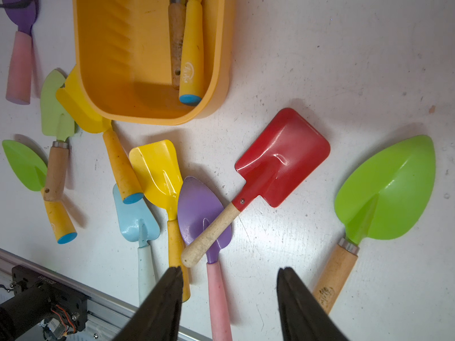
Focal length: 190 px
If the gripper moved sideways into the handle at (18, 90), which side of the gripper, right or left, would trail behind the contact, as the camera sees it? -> Right.
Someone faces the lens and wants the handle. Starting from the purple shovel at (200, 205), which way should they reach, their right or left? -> Right.
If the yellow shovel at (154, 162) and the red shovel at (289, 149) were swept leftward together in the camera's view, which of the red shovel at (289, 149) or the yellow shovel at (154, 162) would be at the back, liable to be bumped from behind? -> The red shovel.
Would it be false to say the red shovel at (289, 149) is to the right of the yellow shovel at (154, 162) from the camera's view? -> No.
